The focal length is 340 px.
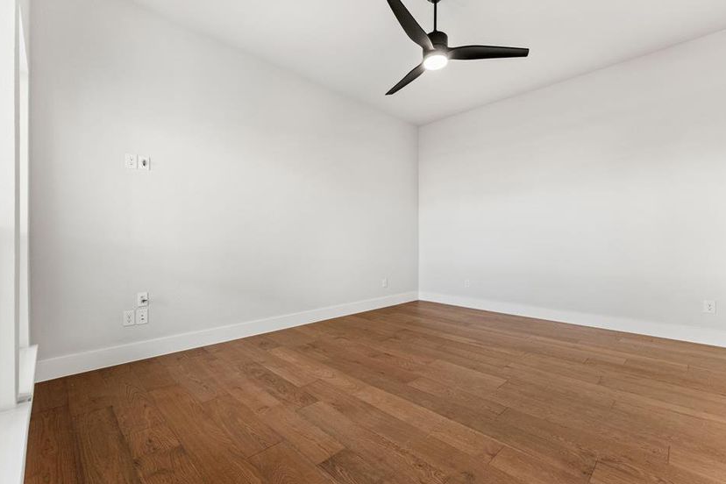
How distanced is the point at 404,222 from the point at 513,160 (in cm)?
168

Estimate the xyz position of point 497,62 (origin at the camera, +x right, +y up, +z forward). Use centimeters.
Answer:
(134, 178, 326)

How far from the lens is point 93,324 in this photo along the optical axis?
2.43 metres

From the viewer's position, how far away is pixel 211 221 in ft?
9.79

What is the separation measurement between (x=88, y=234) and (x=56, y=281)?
0.35 meters

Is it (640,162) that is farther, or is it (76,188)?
(640,162)

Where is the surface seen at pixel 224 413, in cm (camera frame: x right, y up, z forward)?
(-72, -90, 183)

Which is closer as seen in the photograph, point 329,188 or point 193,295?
point 193,295

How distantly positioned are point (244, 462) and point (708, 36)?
4.66m

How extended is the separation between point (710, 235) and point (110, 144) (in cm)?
492

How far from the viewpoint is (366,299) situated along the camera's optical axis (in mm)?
4361

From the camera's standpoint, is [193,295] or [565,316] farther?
[565,316]

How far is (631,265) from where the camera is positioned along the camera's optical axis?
3235mm

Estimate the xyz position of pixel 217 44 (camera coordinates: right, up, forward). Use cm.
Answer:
(-128, 176, 301)

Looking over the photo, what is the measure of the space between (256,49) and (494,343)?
3.44 m

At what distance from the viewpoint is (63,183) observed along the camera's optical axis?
233 cm

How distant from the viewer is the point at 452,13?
2.59 meters

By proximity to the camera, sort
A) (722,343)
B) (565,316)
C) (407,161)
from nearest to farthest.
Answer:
(722,343)
(565,316)
(407,161)

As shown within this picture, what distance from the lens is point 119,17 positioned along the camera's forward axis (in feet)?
8.27

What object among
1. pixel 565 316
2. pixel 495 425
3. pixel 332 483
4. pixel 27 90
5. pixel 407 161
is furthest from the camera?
pixel 407 161

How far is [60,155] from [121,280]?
3.02 ft

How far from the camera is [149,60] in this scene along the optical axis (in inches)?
105

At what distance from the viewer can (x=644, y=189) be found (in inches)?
124
